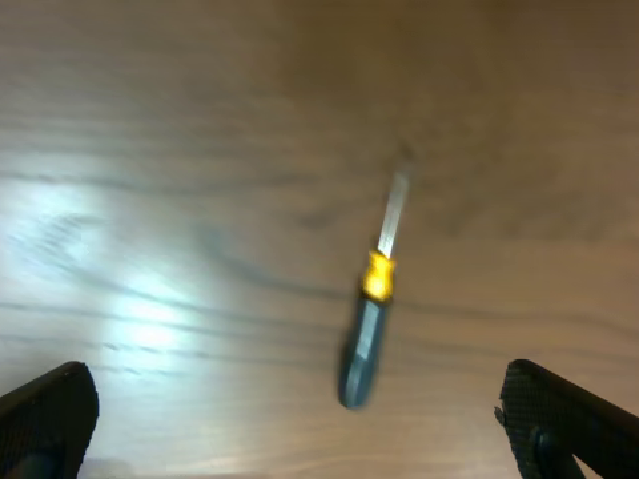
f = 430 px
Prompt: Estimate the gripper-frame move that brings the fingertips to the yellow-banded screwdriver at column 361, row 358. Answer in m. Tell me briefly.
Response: Shift 0.038 m right, 0.087 m down and 0.116 m forward.

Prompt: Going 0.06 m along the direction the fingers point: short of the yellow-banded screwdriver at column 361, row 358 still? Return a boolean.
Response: True

